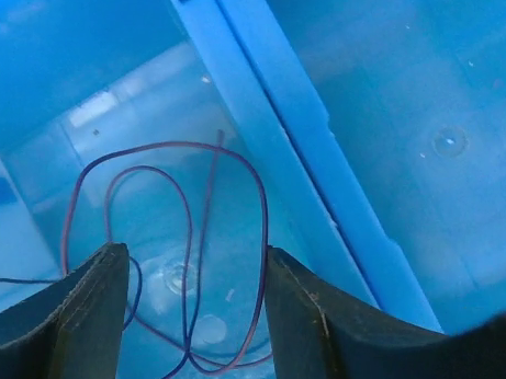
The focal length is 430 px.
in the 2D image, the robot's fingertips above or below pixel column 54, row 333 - above
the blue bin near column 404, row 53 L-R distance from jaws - 10.3 cm right
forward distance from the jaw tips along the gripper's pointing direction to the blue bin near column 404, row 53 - 11.1 cm
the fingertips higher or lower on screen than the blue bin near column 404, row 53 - lower
